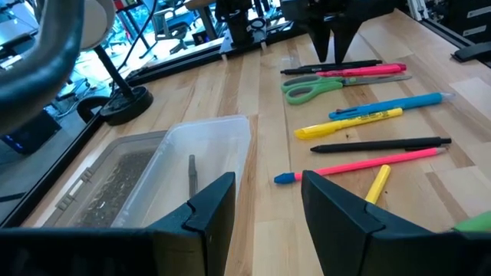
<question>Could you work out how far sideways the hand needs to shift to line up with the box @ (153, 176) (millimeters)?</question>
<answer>Left 139 millimetres</answer>
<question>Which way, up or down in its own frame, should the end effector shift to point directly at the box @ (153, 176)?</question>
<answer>Down</answer>
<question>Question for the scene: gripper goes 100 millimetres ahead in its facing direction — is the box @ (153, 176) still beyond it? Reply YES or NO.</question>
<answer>YES</answer>
